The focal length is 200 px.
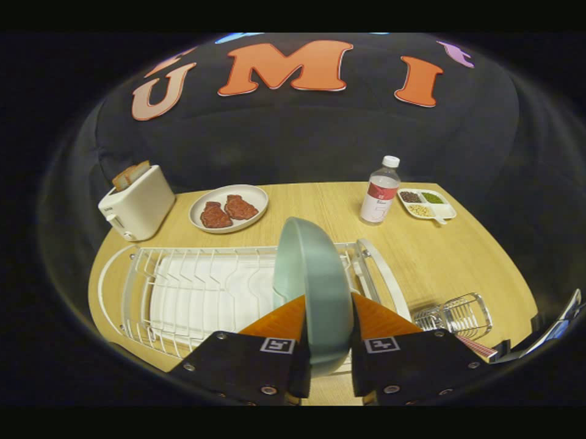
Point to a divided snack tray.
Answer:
(426, 203)

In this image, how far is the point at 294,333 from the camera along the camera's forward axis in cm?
8.3

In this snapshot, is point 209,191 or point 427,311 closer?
point 427,311

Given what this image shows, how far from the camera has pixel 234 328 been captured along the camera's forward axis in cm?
26.0

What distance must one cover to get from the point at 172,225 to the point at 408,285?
1.825 feet

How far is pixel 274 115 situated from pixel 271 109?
0.072 feet

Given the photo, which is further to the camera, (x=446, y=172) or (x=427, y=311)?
(x=446, y=172)

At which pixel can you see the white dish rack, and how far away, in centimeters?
[196, 292], 30.8 centimeters

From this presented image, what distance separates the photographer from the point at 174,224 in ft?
1.499

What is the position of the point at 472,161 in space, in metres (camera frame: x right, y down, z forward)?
(0.653, -0.265, 0.490)

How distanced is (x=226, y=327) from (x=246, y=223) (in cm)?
24.1

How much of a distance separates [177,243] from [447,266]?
59.3 centimetres

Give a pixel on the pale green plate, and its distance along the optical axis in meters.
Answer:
[312, 286], 0.097 meters

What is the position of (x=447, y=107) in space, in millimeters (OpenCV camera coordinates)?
(449, -414, 377)

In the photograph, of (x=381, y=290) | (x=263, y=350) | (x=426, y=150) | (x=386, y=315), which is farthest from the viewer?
(x=426, y=150)

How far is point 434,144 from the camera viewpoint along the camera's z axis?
482mm

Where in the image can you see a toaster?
[137, 202]

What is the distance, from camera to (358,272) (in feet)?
1.012

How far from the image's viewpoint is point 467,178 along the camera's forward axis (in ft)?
1.789

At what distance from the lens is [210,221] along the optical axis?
0.435 meters

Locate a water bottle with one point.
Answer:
(380,191)

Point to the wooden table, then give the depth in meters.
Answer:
(447, 256), 0.331 meters

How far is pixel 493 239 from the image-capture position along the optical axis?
0.345 meters
